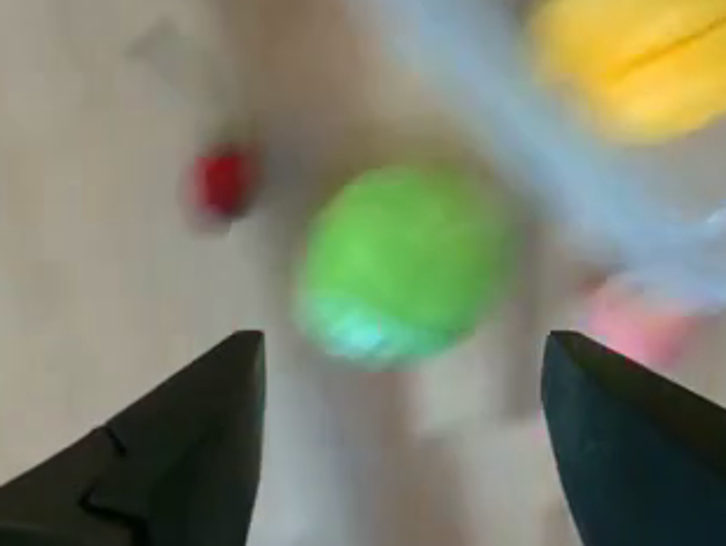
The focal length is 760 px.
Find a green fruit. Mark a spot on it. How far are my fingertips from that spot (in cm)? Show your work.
Where the fingertips would meet: pixel (421, 371), depth ≈ 11.0 cm
Green fruit: pixel (401, 261), depth ≈ 18.4 cm
Ahead = object depth - fingertip depth = 18.4 - 11.0 = 7.4 cm
Right of the fingertips ≈ 0.2 cm
Down from the fingertips ≈ -1.4 cm
Total distance = √(ahead² + right² + down²) = √(7.4² + 0.2² + (-1.4)²) = 7.5 cm
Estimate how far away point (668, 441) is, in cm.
7.4
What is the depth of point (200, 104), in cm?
20.2
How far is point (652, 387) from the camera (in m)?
0.09
